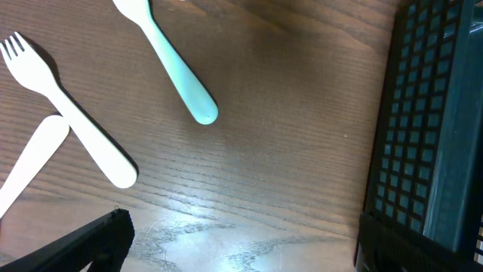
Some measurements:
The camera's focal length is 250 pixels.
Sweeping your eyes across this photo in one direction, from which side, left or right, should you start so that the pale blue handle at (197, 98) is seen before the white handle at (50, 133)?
right
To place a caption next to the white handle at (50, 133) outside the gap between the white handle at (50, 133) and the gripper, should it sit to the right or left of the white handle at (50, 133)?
left
